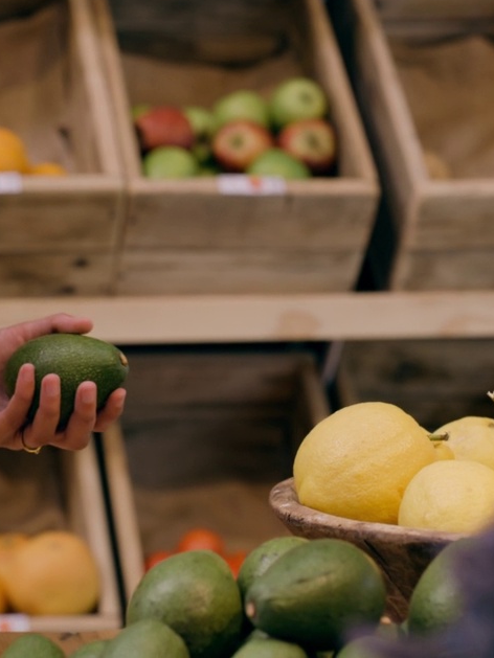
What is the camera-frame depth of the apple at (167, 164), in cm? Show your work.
Edge pixels: (142, 163), (198, 163)
Real size across the line of sight: about 10.6 cm
Size in the image = 198 - 142 = 56 px
Focal length: about 1240 px
Depth = focal length * real size / size in the image = 1240 * 10.6 / 56 = 234.7 cm
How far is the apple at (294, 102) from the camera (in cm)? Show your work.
Edge pixels: (268, 102), (327, 102)
Real size across the line of sight: about 11.9 cm
Size in the image = 327 - 268 = 59 px
Depth = focal length * real size / size in the image = 1240 * 11.9 / 59 = 250.1 cm
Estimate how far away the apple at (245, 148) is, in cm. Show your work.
Edge pixels: (220, 164), (263, 126)
Real size across the line of sight: about 11.3 cm
Size in the image = sqrt((263 - 220)^2 + (164 - 126)^2) = 57 px
Depth = focal length * real size / size in the image = 1240 * 11.3 / 57 = 245.8 cm
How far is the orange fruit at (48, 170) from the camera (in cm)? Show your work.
Edge pixels: (25, 170), (66, 170)
Real size across the line of sight: about 7.6 cm
Size in the image = 66 - 25 = 41 px
Depth = focal length * real size / size in the image = 1240 * 7.6 / 41 = 229.9 cm
